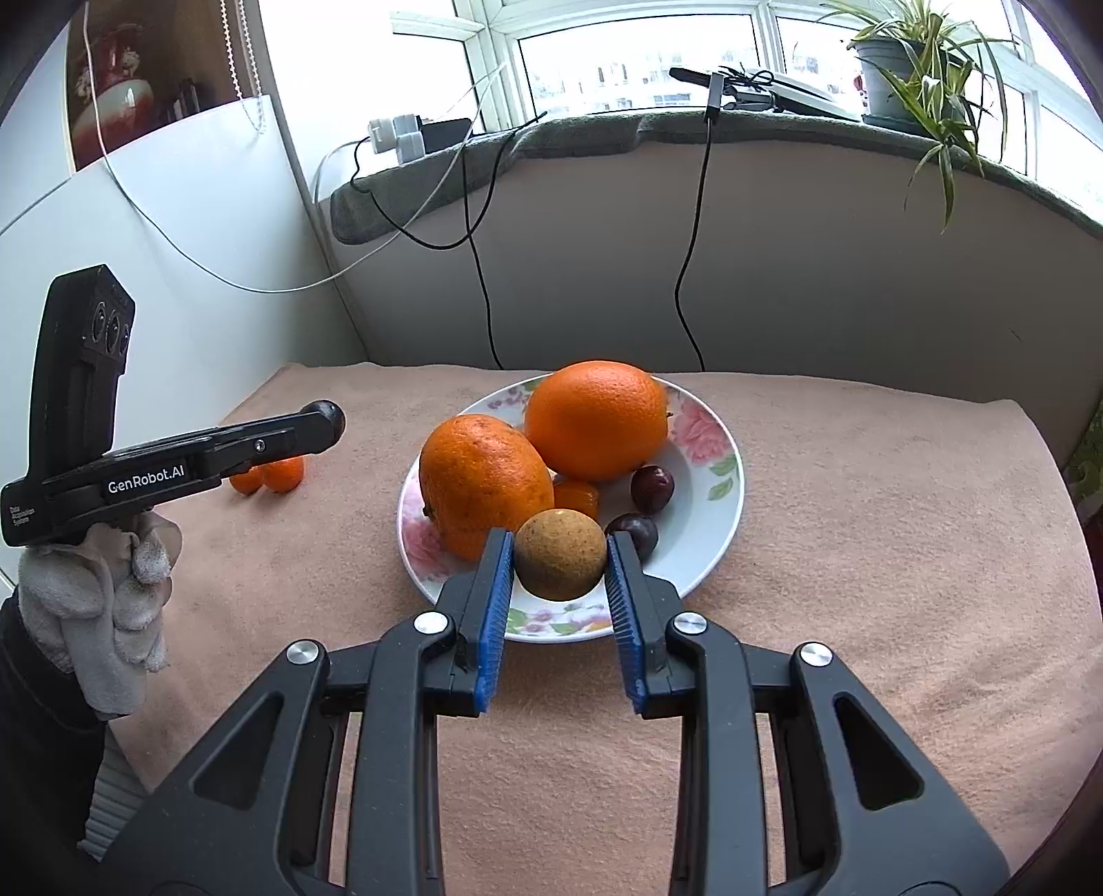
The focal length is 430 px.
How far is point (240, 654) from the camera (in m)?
0.183
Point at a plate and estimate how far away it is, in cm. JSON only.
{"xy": [698, 521], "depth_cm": 18.5}
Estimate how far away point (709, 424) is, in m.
0.217
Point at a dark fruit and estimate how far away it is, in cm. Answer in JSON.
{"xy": [653, 486], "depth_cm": 20.4}
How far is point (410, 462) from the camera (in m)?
0.287
